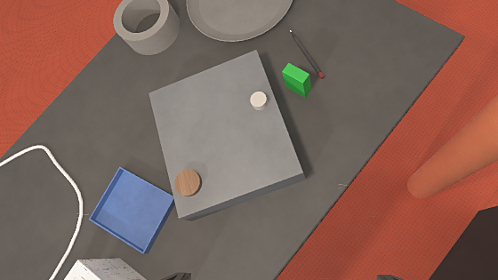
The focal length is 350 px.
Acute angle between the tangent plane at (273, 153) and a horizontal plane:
0 degrees
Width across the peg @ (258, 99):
24 mm
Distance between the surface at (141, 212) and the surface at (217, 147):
172 mm
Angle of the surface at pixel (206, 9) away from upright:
90 degrees
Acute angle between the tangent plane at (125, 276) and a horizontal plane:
90 degrees
